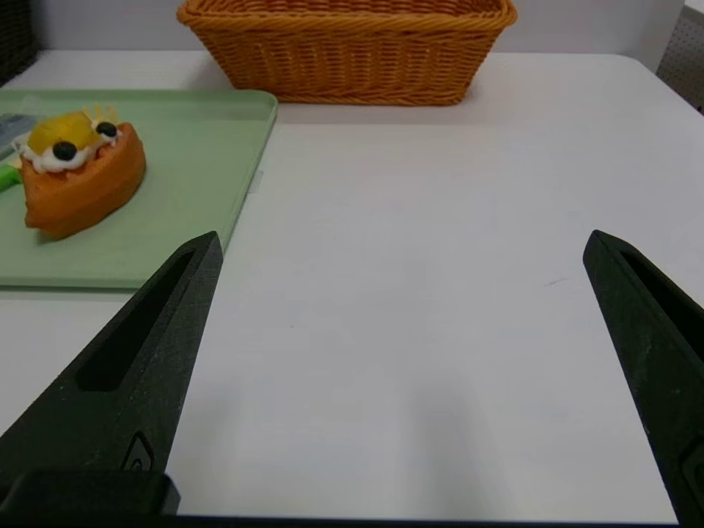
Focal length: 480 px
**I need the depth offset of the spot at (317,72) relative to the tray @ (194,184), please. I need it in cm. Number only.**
7.7

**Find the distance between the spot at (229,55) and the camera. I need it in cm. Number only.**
42.4

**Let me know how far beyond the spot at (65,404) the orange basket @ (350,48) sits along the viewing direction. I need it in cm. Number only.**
33.7

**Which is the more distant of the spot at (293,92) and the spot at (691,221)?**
spot at (293,92)

